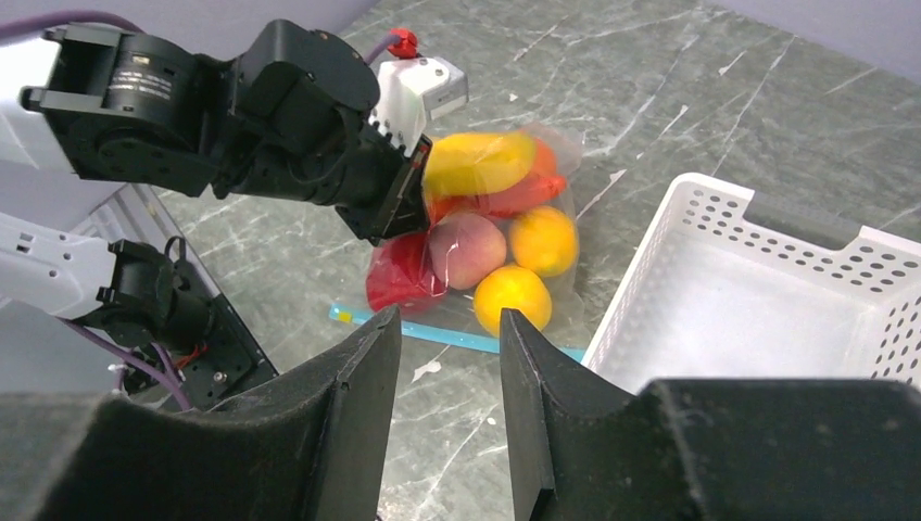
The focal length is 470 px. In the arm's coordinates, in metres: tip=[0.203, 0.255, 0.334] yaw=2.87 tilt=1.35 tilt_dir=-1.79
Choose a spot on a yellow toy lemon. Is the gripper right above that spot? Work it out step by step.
Yellow toy lemon: pixel (513, 288)
Where the gripper would land: (544, 435)
Gap right in the image ≈ -0.014 m
Gap up in the image ≈ 0.119 m
Image right, in the arm's axes = (cos(yaw), sin(yaw)) = (cos(2.87), sin(2.87)) = (-0.963, 0.268)
Image up, in the arm's axes = (-sin(yaw), cos(yaw)) = (-0.268, -0.963)
Move = gap right * image right + gap up * image up = -0.014 * (-0.963, 0.268) + 0.119 * (-0.268, -0.963) = (-0.018, -0.118) m
Target = tip + move = (0.203, 0.255) + (-0.018, -0.118) = (0.185, 0.137) m
Length of the move = sqrt((-0.018)^2 + (-0.118)^2) = 0.119 m
Lined up (within 0.02 m)? 0.119 >= 0.02, so no
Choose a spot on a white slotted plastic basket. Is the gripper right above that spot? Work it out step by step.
White slotted plastic basket: pixel (769, 292)
Where the gripper would land: (544, 435)
Gap right in the image ≈ 0.219 m
Gap up in the image ≈ 0.122 m
Image right, in the arm's axes = (cos(yaw), sin(yaw)) = (cos(2.87), sin(2.87)) = (-0.963, 0.268)
Image up, in the arm's axes = (-sin(yaw), cos(yaw)) = (-0.268, -0.963)
Move = gap right * image right + gap up * image up = 0.219 * (-0.963, 0.268) + 0.122 * (-0.268, -0.963) = (-0.244, -0.059) m
Target = tip + move = (0.203, 0.255) + (-0.244, -0.059) = (-0.041, 0.196) m
Length of the move = sqrt((-0.244)^2 + (-0.059)^2) = 0.251 m
Lined up (within 0.02 m)? 0.251 >= 0.02, so no
